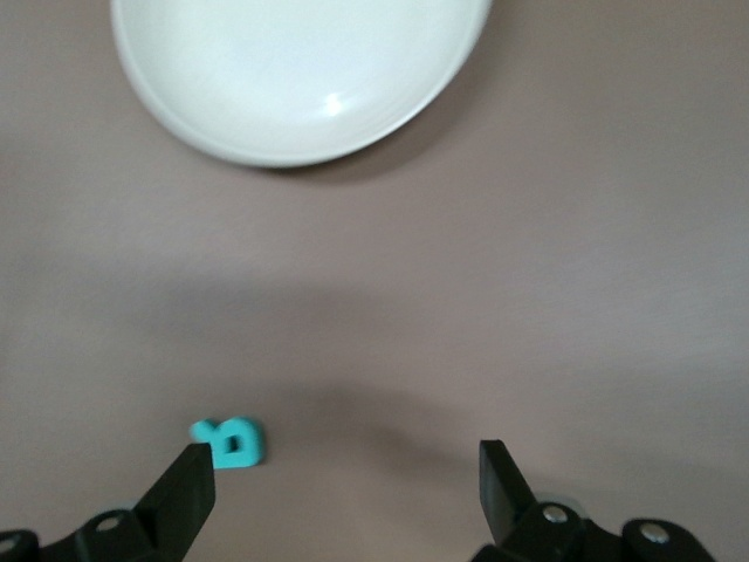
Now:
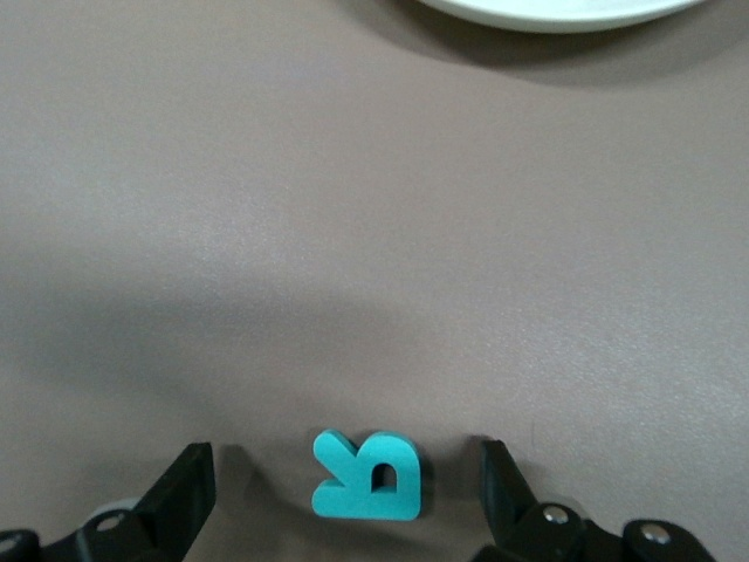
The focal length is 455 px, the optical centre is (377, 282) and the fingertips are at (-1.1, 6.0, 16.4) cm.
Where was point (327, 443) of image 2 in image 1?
[198, 427]
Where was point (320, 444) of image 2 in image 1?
[194, 429]
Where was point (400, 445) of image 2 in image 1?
[243, 423]
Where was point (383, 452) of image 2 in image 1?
[232, 428]
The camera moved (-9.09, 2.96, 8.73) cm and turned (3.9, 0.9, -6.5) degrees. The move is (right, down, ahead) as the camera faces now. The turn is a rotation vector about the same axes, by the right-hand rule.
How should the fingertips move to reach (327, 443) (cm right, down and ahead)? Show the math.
Match in image 1: (198, 427)
Lens distortion: small
With the camera's turn undone = (198, 427) rotated by (-3.9, -0.9, 6.5) degrees = (168, 440)
Shift in x = 168 - 327 = -159 px
Pixels from centre = 168 - 377 = -209 px
Depth = (focal length * move right - pixels from centre * move ahead) / shift = (455 * (-9.09) - (-209) * 8.73) / (-159) = (-4135.95 - (-1824.57)) / (-159) = -2311.38 / (-159) = 14.5 cm
Right of the camera = (x - centre x) * depth / focal length = (327 - 377) * 14.5 / 455 = -1.6 cm
Down from the camera = (y - centre y) * depth / focal length = (443 - 282) * 14.5 / 455 = 5.1 cm
Offset = (right, down, depth) - fingertips = (-1.6, 5.1, 14.5) - (-1.1, 6.0, 16.4) = (-0.5, -0.9, -1.9) cm
Would the fingertips close on that exact spot? maybe
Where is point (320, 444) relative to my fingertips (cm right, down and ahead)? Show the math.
Match in image 1: (194, 429)
Lens distortion: small
With the camera's turn undone = (194, 429) rotated by (-3.9, -0.9, 6.5) degrees = (163, 442)
Shift in x = 163 - 320 = -157 px
Pixels from centre = 163 - 377 = -214 px
Depth = (focal length * move right - pixels from centre * move ahead) / shift = (455 * (-9.09) - (-214) * 8.73) / (-157) = (-4135.95 - (-1868.22)) / (-157) = -2267.73 / (-157) = 14.4 cm
Right of the camera = (x - centre x) * depth / focal length = (320 - 377) * 14.4 / 455 = -1.8 cm
Down from the camera = (y - centre y) * depth / focal length = (444 - 282) * 14.4 / 455 = 5.1 cm
Offset = (right, down, depth) - fingertips = (-1.8, 5.1, 14.4) - (-1.1, 6.0, 16.4) = (-0.7, -0.9, -2.0) cm
Would the fingertips close on that exact spot? maybe
